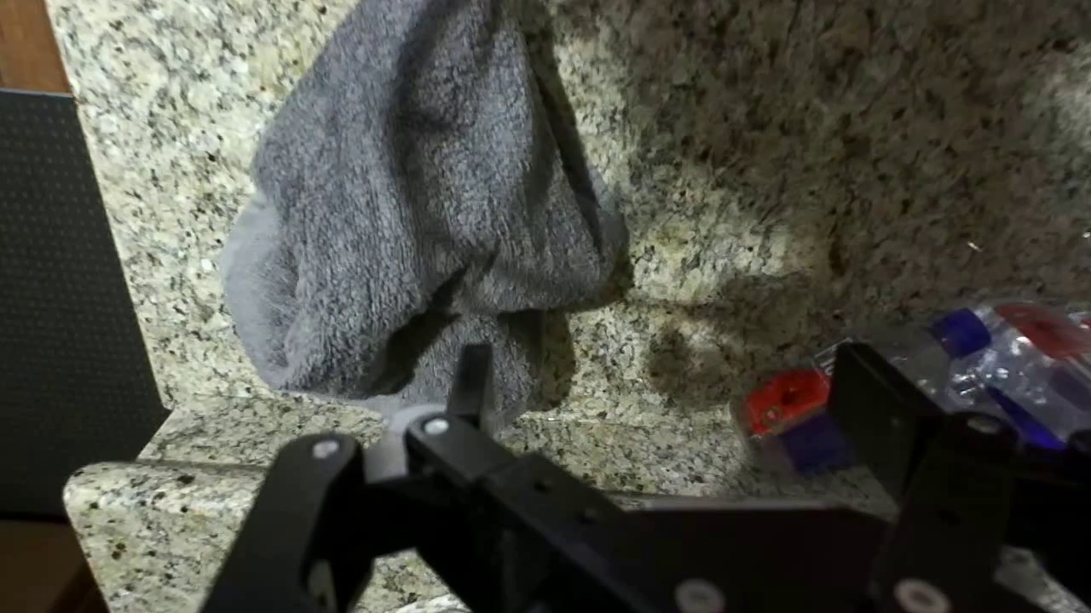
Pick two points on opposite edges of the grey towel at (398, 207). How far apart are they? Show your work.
True size ≈ 13.2 cm
Endpoints: (324, 46), (446, 312)
Size in the image = √((446 - 324)² + (312 - 46)²) = 293 px
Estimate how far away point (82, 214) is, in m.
1.38
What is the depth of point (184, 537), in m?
0.42
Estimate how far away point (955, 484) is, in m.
0.09
